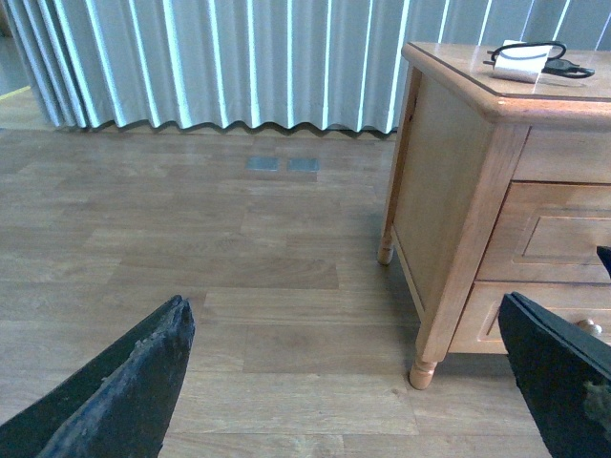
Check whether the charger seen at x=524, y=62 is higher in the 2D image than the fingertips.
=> Yes.
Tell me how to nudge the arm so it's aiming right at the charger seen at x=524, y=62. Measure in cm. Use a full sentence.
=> Before approaching the charger seen at x=524, y=62, the arm must first move 23.6 cm right and 2.2 cm up.
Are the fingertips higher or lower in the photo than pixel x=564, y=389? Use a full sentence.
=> The fingertips are higher in the photo.
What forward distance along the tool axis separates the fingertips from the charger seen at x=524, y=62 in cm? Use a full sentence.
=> The along-axis distance from the fingertips to the charger seen at x=524, y=62 works out to 38.2 cm.
